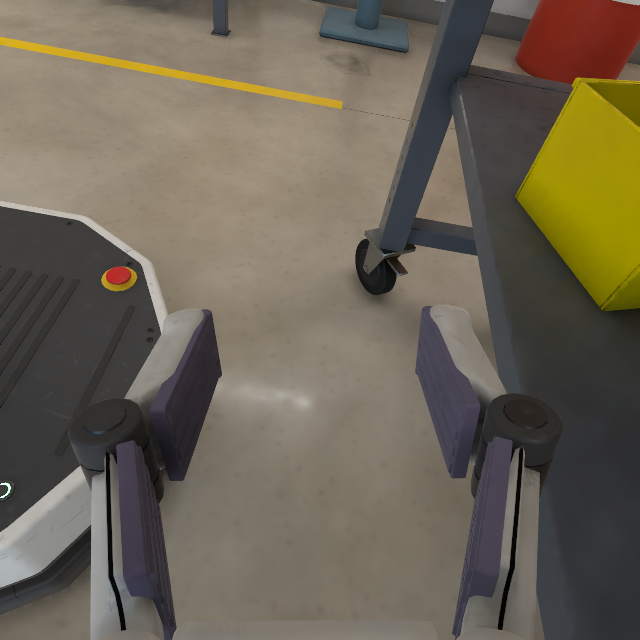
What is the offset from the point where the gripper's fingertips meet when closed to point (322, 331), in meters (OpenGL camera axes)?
(0.006, -0.012, -0.848)

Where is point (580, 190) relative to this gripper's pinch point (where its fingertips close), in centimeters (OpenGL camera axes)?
(22.7, 12.4, -26.9)

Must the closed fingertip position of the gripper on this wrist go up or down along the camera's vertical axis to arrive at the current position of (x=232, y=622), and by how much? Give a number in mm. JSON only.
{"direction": "down", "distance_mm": 25}

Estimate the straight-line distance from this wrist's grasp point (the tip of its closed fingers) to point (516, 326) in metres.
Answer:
0.279

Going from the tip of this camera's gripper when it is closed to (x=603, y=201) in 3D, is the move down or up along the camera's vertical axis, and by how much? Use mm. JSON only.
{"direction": "up", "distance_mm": 109}

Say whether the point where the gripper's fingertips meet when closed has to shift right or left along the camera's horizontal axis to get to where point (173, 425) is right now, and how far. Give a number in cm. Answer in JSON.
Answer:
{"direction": "left", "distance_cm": 3.3}

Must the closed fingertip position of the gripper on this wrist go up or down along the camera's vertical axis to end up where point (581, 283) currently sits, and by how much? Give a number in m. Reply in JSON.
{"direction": "up", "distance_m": 0.044}

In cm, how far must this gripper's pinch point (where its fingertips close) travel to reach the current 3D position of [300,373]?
77.9

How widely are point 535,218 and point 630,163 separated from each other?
10.9 cm

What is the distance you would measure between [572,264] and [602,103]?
132 mm

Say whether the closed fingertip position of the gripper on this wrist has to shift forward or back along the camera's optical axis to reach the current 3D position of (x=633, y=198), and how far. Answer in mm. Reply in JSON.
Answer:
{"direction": "forward", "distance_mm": 220}

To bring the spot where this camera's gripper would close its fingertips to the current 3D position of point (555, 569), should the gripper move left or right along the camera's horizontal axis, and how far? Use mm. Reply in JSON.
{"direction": "right", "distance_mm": 130}

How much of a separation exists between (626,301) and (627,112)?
0.605ft

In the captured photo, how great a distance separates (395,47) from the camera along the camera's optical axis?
2046 mm

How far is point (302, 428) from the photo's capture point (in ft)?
2.737

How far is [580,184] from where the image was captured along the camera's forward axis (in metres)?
0.404

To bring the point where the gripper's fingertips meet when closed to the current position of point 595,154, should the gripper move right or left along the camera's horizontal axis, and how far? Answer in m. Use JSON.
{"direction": "right", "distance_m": 0.229}

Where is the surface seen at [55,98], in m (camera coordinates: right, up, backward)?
(-0.809, 0.678, -1.427)

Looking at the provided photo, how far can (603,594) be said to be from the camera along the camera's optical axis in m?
0.248

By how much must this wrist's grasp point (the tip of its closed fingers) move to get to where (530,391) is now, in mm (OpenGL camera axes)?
(149, -38, -192)
